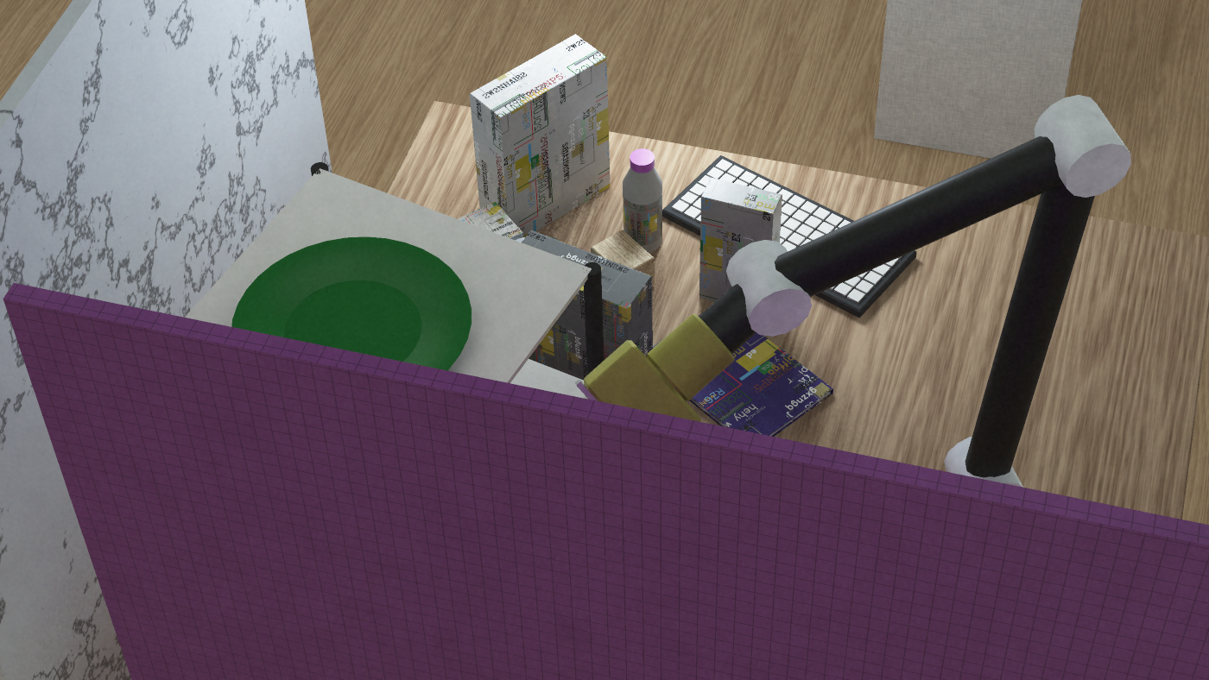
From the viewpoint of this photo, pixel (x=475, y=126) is 8.4 ft away.
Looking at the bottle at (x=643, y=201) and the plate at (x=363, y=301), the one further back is the bottle.
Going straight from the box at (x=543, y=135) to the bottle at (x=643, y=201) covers 0.5 ft.
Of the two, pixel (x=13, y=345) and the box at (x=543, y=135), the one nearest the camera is pixel (x=13, y=345).
